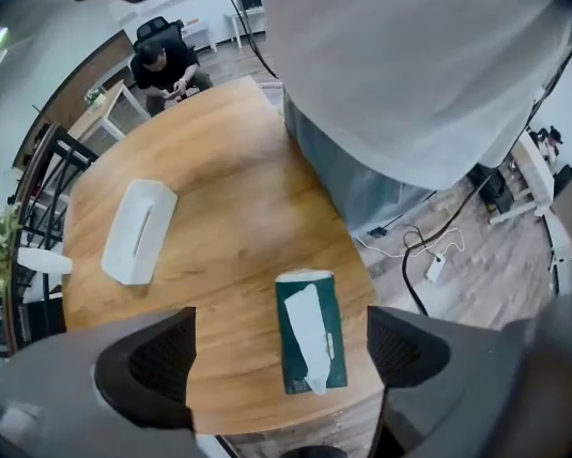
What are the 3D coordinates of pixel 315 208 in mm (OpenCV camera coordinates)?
(58, -41, 309)

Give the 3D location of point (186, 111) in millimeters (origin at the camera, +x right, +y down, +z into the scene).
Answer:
(-347, -410, 445)

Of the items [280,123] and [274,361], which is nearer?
[274,361]

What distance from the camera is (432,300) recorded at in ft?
2.903

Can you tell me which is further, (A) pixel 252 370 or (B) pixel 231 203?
(B) pixel 231 203

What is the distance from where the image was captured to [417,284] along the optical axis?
3.061ft

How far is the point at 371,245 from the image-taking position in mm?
1029

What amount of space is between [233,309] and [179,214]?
0.238 meters

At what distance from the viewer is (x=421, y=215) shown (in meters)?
1.055

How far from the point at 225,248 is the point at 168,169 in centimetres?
29.3

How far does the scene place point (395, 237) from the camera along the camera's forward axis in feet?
3.375

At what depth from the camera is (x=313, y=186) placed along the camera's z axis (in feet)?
1.058

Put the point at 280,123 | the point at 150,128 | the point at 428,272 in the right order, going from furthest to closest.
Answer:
the point at 428,272 → the point at 150,128 → the point at 280,123

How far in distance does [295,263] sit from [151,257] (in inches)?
11.71

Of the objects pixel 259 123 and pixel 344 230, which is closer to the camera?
pixel 344 230

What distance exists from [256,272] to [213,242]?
105 millimetres

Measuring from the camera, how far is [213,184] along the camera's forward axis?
13.44 inches

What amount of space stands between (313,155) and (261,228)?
17.2 centimetres

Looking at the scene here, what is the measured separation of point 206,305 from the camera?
26.6cm

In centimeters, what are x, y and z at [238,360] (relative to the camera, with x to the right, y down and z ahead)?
(-8.4, 23.2, 23.4)

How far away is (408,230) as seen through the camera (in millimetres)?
1031

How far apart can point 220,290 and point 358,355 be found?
0.894ft

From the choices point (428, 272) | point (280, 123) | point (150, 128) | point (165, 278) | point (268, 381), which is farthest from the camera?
point (428, 272)
